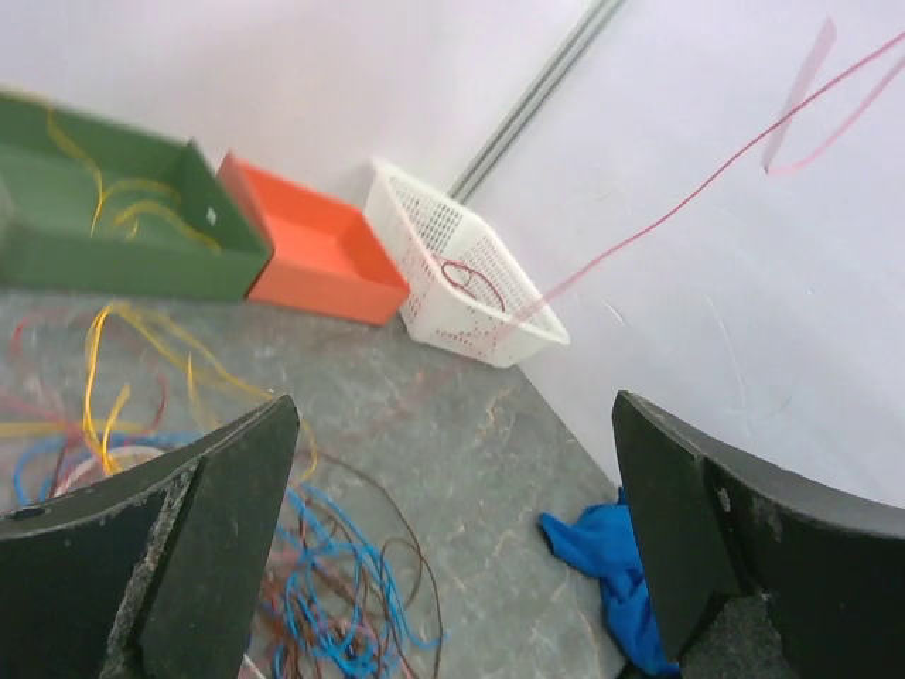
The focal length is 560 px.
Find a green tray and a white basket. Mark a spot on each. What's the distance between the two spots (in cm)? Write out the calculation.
Green tray: pixel (146, 258), depth ~ 43.5 cm
White basket: pixel (485, 335), depth ~ 73.6 cm
Offset in the image plane ~ 28.8 cm
Depth offset = 73.6 - 43.5 = 30.1 cm
Total distance = sqrt(offset in the image plane**2 + depth offset**2) = sqrt(28.8**2 + 30.1**2) = 41.7 cm
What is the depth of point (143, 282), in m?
0.451
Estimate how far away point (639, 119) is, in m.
0.851
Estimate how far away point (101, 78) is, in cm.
56.5
